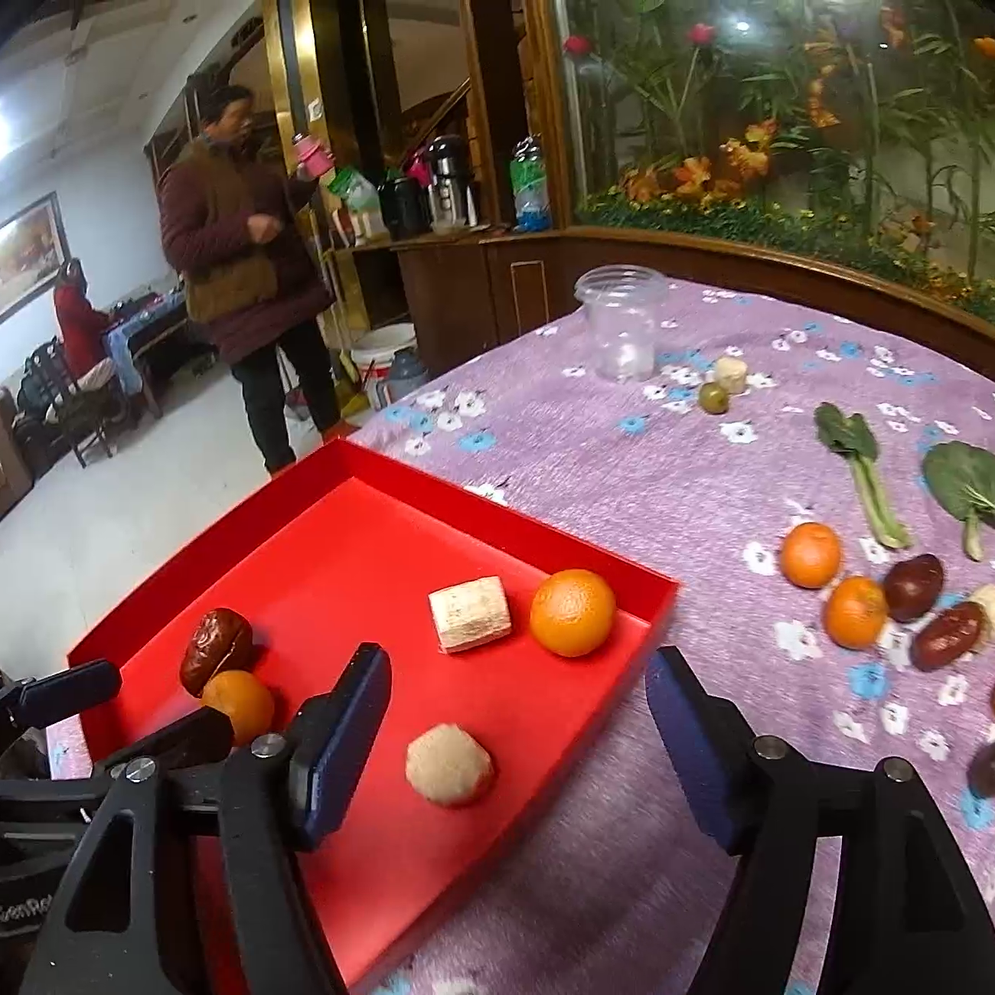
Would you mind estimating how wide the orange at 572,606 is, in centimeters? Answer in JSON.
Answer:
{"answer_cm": 3.4}
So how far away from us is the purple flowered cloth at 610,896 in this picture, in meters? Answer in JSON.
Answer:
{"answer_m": 0.120}
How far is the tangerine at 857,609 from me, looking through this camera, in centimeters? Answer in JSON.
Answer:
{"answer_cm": 16.4}
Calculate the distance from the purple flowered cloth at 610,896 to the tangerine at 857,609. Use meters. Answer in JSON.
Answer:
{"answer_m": 0.154}
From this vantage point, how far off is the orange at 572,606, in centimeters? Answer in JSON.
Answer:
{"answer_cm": 18.2}
